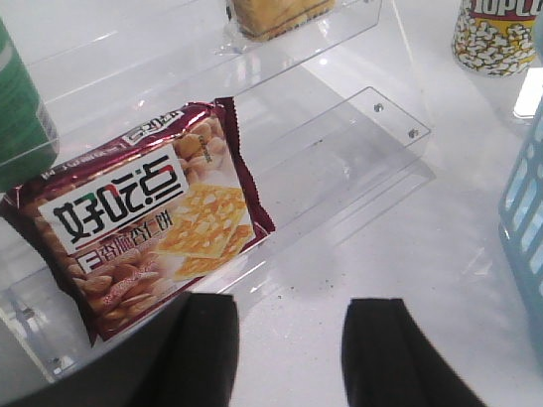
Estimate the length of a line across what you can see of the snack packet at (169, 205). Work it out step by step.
Actual size ≈ 13.5 cm
Edge pixels: (51, 268), (245, 166)
Size in pixels = √((245 − 51)² + (268 − 166)²) = 219 px
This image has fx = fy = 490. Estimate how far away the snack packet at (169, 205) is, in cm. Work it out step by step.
Distance from the camera = focal length × actual size ÷ size in pixels = 490 × 13.5 ÷ 219 = 30.2 cm
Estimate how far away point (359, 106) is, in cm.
49.2
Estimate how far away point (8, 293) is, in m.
0.36
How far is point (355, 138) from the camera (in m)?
0.47
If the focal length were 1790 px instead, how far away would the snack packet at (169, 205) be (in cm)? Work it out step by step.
Distance from the camera = focal length × actual size ÷ size in pixels = 1790 × 13.5 ÷ 219 = 110.3 cm
